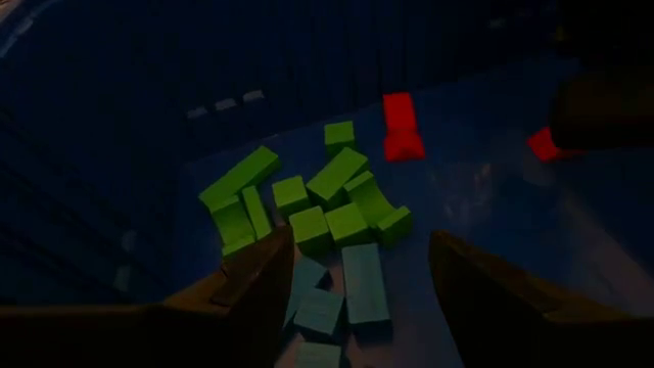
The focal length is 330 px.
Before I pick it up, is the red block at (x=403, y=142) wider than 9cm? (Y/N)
N
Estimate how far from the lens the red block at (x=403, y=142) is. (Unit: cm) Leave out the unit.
34.5
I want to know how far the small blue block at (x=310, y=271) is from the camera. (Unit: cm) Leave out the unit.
26.6
